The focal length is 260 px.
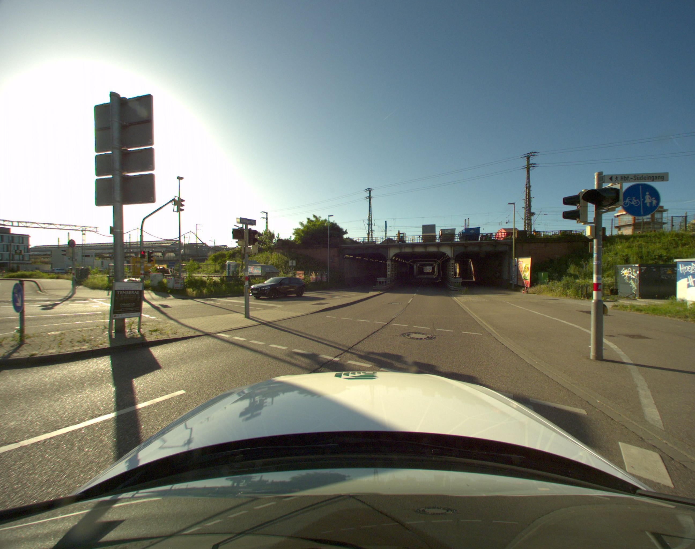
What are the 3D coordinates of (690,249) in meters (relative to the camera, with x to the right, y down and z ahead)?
(27.95, -1.94, 21.53)

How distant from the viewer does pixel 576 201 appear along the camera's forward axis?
15.6 ft

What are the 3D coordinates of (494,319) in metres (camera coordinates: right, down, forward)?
(4.96, 1.62, 9.07)

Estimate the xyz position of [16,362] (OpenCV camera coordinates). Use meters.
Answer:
(-5.72, 1.51, 4.43)

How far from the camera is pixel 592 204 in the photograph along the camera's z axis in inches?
181

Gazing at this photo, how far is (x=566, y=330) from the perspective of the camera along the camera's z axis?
23.1ft

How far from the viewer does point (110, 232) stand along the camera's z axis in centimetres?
639

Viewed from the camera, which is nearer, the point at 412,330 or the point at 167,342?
the point at 167,342

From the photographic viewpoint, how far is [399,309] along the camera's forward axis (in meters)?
12.1

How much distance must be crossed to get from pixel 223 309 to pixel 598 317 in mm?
14557

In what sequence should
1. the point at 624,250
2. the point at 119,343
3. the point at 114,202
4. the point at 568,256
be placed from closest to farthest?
the point at 119,343, the point at 114,202, the point at 624,250, the point at 568,256

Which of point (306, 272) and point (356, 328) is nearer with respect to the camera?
point (356, 328)

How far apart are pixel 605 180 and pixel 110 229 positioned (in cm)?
1069

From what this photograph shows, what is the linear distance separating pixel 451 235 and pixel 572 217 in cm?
2949

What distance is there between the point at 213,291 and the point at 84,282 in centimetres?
1485

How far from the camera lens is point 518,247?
2914 centimetres

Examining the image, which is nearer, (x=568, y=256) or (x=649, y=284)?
(x=649, y=284)

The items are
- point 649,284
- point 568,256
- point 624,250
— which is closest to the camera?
point 649,284

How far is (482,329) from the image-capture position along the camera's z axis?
7.64m

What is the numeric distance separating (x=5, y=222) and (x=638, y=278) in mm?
46180

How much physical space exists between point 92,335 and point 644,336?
12846mm

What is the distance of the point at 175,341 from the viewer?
6.03m

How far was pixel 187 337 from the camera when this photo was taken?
634 cm
